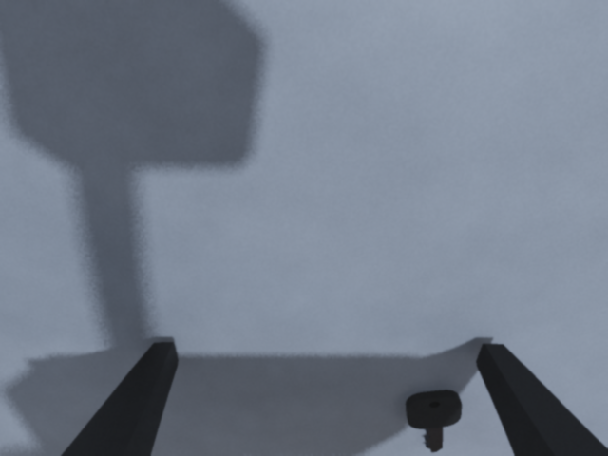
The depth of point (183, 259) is 10.9 cm.
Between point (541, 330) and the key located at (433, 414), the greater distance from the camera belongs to the key located at (433, 414).
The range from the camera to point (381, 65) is 8.0 cm.
